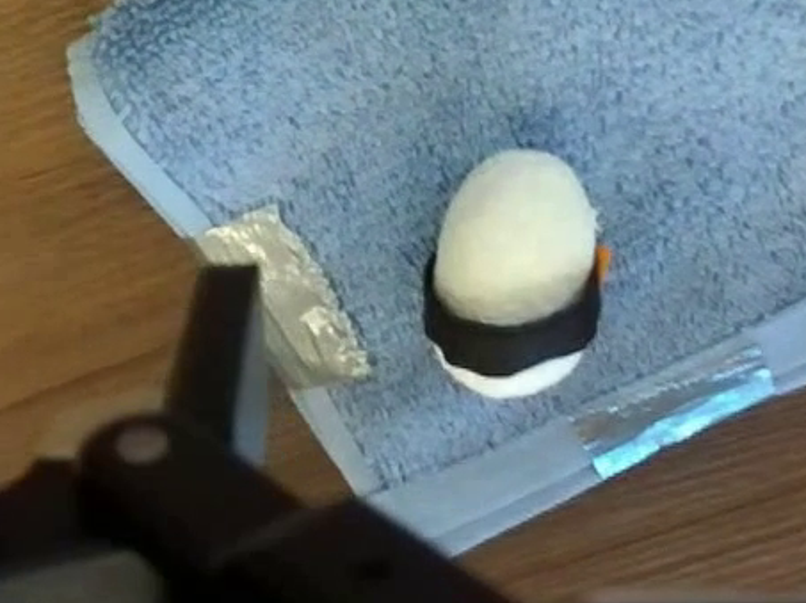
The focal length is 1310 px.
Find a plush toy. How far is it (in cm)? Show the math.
Location: (516, 262)
Endpoints: (500, 398), (528, 152)
Span in pixels = √((528 − 500)² + (398 − 152)²) = 248 px
Actual span ≈ 5.6 cm
Depth = focal length × actual span ÷ span in pixels = 1310 × 5.6 ÷ 248 = 29.6 cm
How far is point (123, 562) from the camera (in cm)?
10.6
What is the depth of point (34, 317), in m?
0.35
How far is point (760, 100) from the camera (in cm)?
29.0
